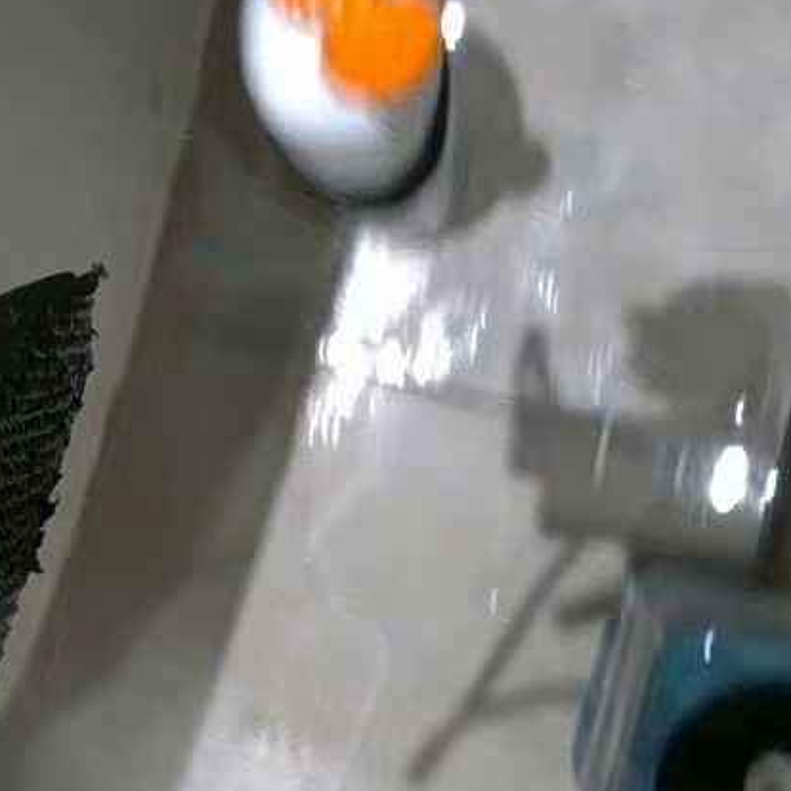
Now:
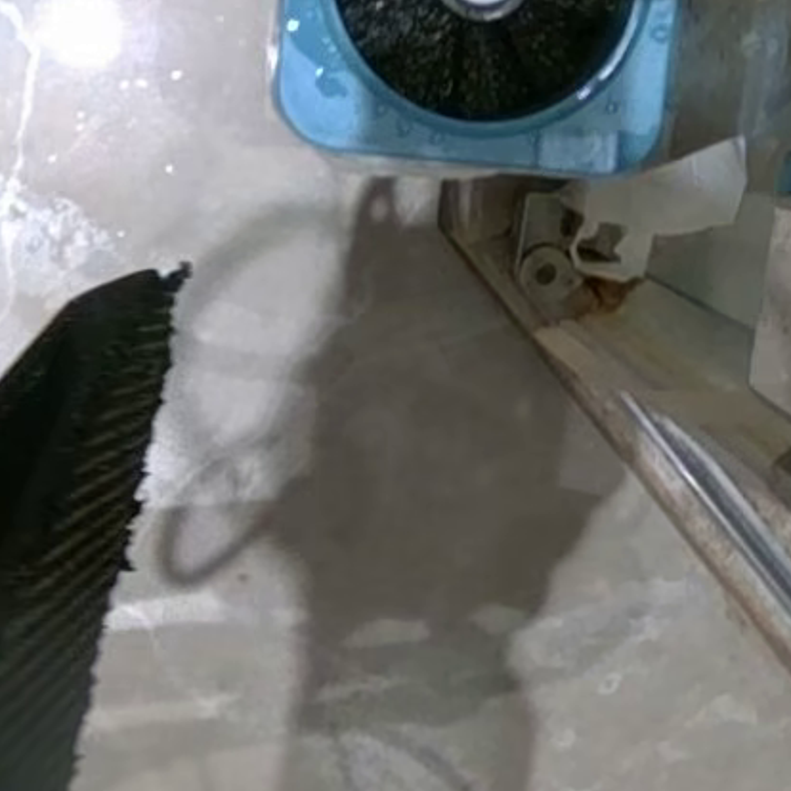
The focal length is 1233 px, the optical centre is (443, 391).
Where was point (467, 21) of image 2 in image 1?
out of view
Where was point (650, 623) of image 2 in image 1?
out of view
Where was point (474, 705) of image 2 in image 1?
out of view
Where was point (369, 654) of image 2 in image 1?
out of view
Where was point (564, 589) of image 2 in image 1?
out of view
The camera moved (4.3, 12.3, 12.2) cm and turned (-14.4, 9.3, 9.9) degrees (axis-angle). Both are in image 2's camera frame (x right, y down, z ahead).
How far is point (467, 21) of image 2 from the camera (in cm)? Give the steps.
Same point in image 1: out of view, so can't triangulate
Depth ≈ 31.8 cm
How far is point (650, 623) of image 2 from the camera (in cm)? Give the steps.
Same point in image 1: out of view, so can't triangulate
Depth ≈ 56.3 cm
